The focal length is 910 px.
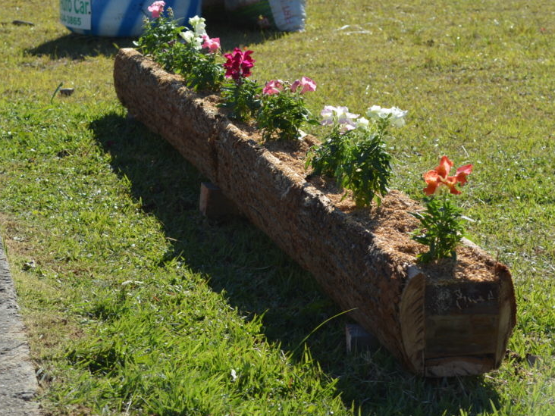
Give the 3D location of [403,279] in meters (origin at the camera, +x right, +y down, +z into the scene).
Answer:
(0.45, 0.25, 3.27)

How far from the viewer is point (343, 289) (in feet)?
12.1

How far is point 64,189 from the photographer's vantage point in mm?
5452

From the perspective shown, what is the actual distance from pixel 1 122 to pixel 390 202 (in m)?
3.71

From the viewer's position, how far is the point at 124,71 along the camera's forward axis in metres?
6.44

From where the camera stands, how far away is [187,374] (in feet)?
11.2

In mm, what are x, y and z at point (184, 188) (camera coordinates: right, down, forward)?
(-560, -119, 5482)

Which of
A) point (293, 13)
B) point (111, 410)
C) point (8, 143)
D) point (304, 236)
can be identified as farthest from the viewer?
point (293, 13)

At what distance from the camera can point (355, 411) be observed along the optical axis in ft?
10.9

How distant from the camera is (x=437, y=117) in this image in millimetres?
6870

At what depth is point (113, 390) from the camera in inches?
129

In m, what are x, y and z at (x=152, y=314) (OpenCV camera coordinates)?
(-0.54, 0.46, 3.93)

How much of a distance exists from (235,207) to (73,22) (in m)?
4.83

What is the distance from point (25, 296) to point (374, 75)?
482cm

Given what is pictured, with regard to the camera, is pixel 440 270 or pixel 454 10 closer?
pixel 440 270

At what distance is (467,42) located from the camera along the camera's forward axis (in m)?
9.26

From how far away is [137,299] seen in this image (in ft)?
13.3

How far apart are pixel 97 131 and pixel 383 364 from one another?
11.6 ft

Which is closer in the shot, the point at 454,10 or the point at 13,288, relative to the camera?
the point at 13,288

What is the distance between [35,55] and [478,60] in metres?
4.21

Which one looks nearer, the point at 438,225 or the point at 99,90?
the point at 438,225

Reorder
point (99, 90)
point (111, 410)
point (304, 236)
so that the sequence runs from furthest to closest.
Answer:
point (99, 90), point (304, 236), point (111, 410)

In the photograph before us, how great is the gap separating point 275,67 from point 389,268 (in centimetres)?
504
